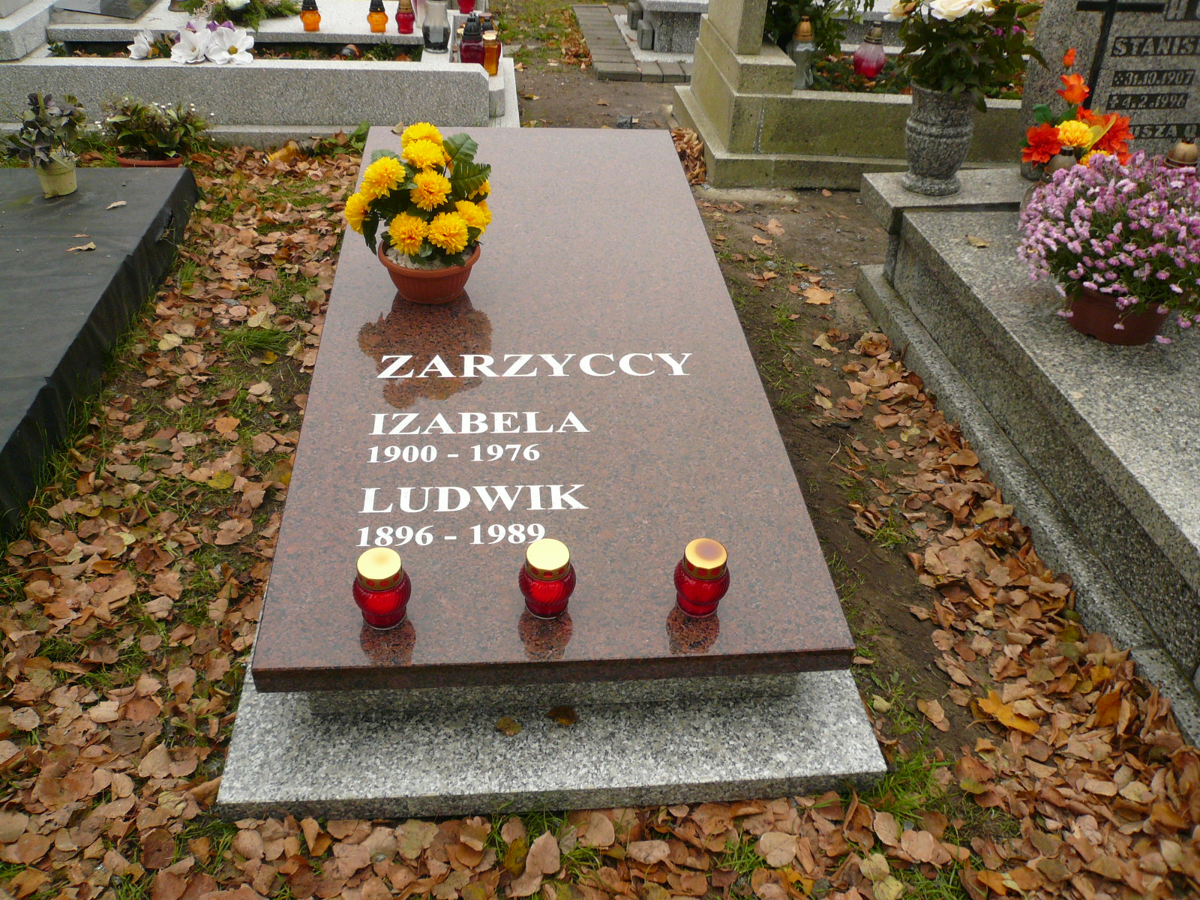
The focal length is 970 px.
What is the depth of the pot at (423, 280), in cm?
222.0
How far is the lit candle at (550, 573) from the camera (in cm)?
150.0
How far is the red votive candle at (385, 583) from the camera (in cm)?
148.2
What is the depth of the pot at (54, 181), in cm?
305.0
